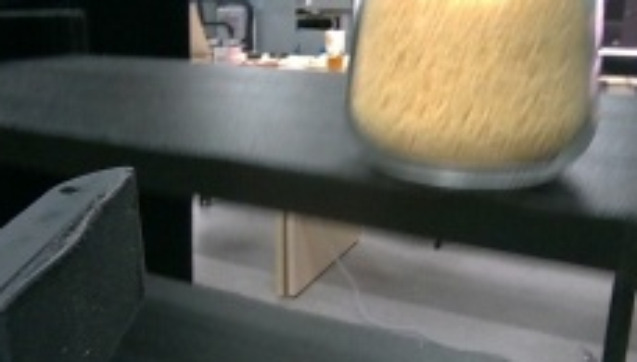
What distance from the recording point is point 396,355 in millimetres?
324

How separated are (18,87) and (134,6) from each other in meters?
1.174

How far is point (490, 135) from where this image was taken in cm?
14.3

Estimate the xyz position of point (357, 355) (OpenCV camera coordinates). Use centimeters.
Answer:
(2.1, 9.2, 32.5)

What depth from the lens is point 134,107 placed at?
25.0 cm

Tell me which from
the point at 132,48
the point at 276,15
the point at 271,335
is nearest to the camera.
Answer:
the point at 271,335

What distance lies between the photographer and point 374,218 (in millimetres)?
159

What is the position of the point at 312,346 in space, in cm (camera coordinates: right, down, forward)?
(-0.3, 8.9, 33.0)

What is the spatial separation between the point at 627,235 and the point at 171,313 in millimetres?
289

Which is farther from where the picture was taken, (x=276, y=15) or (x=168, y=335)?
(x=276, y=15)

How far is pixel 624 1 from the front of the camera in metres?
1.817

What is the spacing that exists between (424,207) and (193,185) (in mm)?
71

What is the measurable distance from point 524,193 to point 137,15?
1366mm

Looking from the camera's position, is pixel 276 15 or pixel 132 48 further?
pixel 276 15

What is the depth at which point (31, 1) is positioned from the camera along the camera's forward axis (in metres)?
1.372

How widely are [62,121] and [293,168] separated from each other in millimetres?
102

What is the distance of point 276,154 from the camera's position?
0.179 m

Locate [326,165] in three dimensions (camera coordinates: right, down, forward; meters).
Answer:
(0.002, -0.004, 0.169)

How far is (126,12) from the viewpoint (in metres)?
1.392

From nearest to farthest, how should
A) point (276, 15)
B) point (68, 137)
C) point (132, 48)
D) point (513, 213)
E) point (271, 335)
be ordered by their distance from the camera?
1. point (513, 213)
2. point (68, 137)
3. point (271, 335)
4. point (132, 48)
5. point (276, 15)

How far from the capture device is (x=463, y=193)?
14.9 centimetres

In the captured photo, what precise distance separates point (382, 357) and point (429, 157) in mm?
200

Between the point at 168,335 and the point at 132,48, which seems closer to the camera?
the point at 168,335
